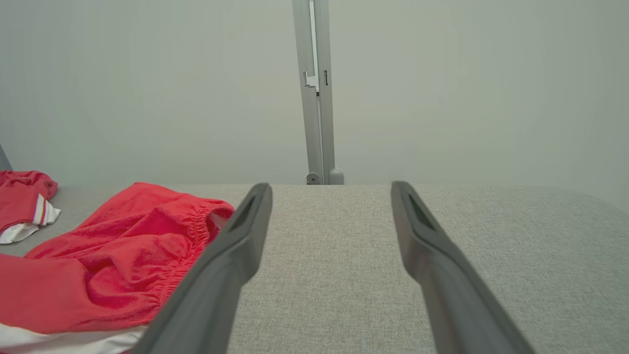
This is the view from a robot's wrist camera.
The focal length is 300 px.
| the surface at 196,76 camera depth | 63.8 cm |
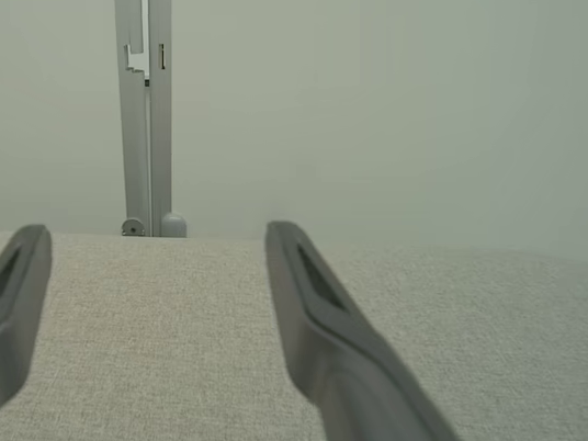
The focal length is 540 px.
| the surface at 87,242 camera depth | 46.2 cm |
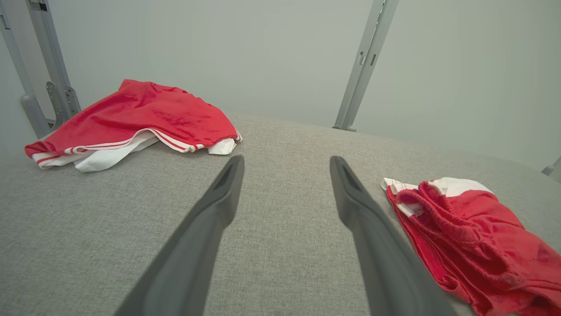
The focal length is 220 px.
| the surface at 125,19 camera depth | 54.8 cm |
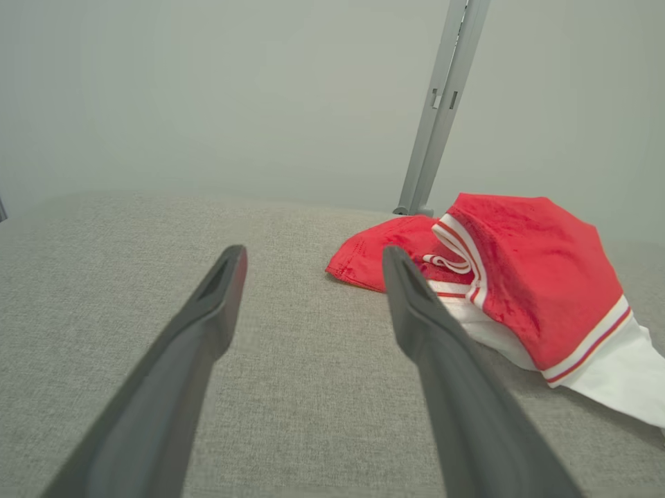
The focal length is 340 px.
| the surface at 515,237 camera depth | 26.0 cm |
